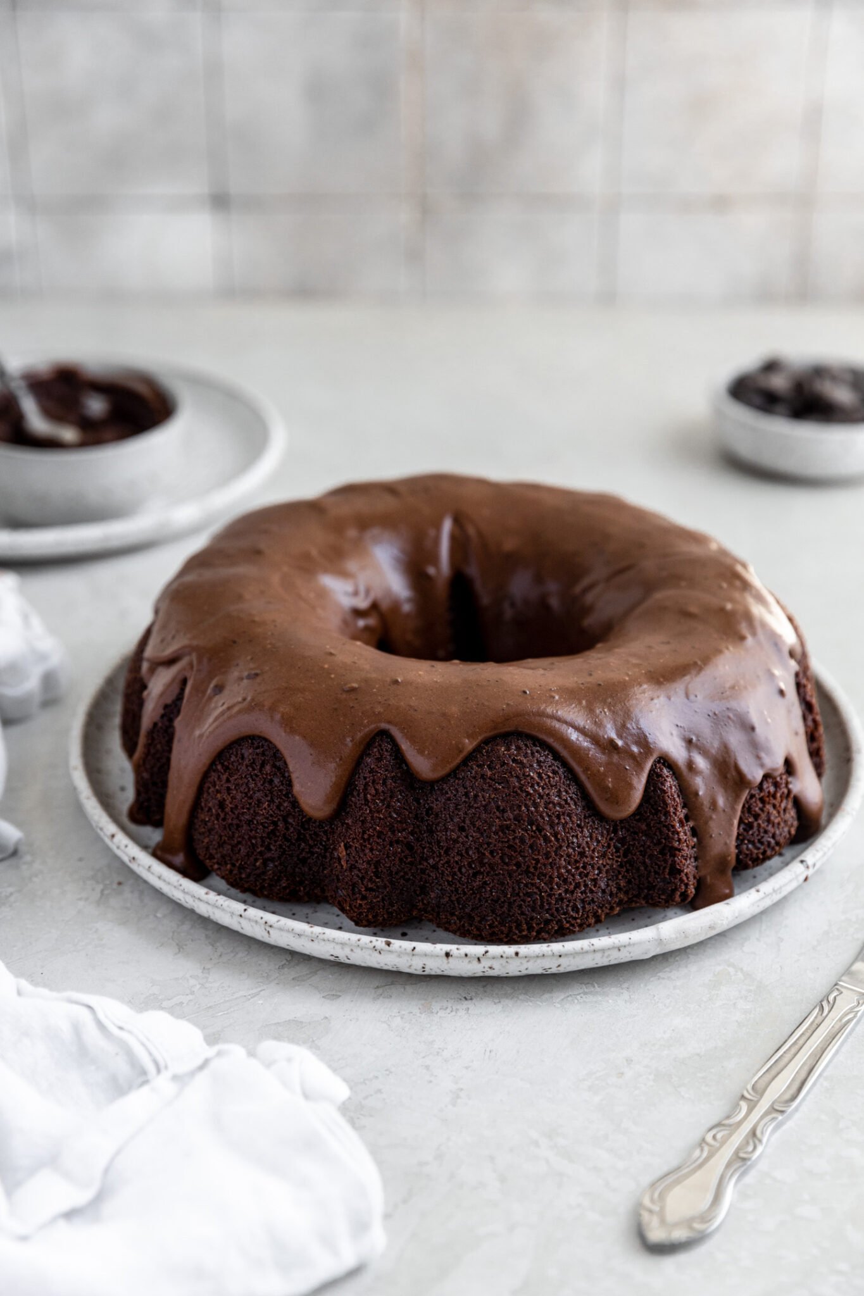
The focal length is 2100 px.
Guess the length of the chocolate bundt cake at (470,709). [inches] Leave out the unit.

9.6

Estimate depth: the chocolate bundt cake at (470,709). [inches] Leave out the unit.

28.2

